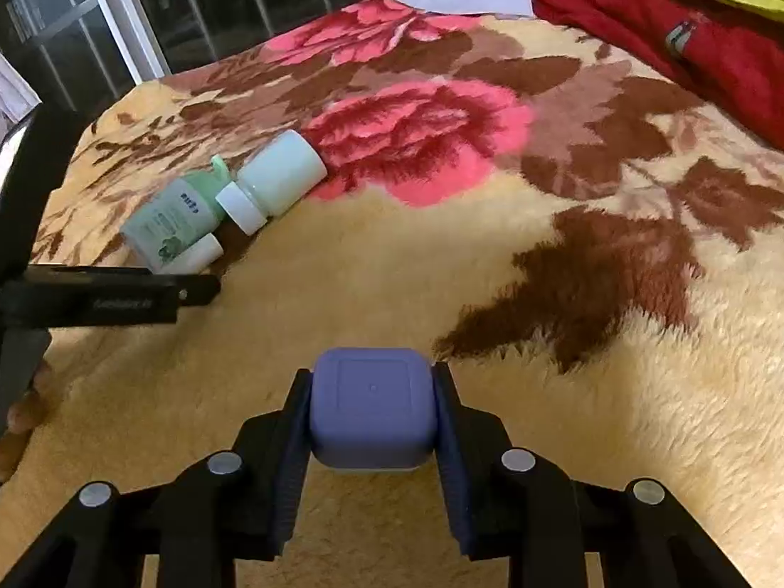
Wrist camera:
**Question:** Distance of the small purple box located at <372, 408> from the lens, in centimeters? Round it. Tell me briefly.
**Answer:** Measured from the camera, the small purple box located at <372, 408> is 10 cm away.

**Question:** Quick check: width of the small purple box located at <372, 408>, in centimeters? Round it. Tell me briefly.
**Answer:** The real-world width of the small purple box located at <372, 408> is close to 3 cm.

